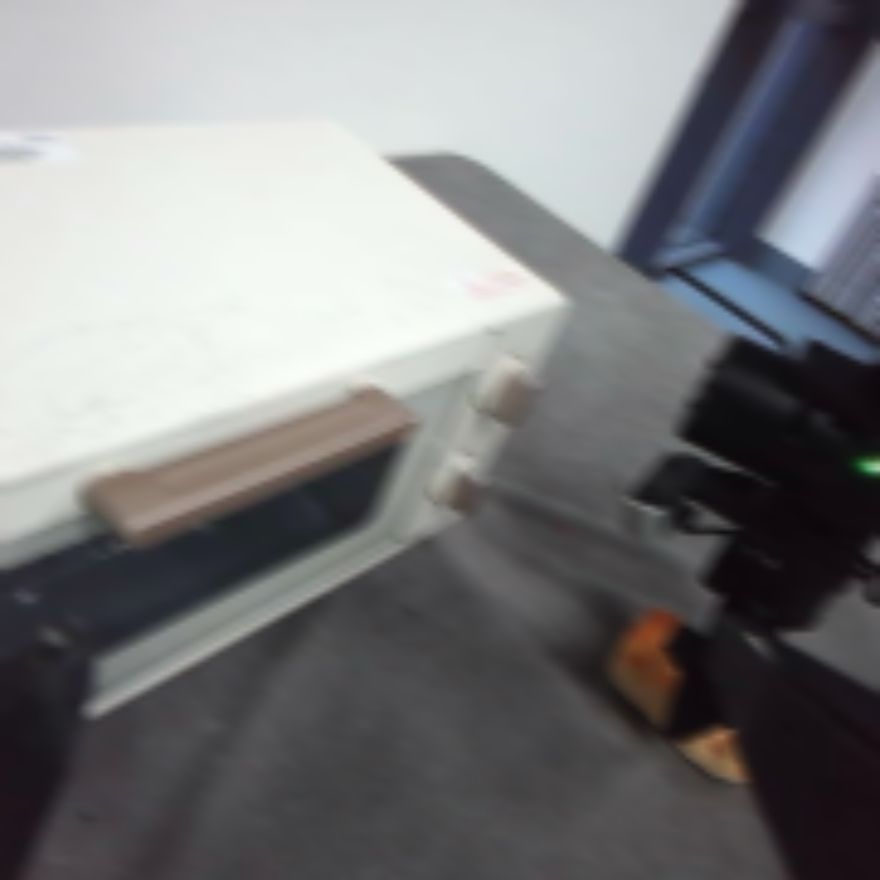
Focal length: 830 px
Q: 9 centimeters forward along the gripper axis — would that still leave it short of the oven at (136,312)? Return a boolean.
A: true
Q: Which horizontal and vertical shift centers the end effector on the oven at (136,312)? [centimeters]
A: left: 10, up: 0
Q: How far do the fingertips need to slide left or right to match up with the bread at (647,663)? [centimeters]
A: right: 15
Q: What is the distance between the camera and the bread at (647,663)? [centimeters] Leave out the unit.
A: 50
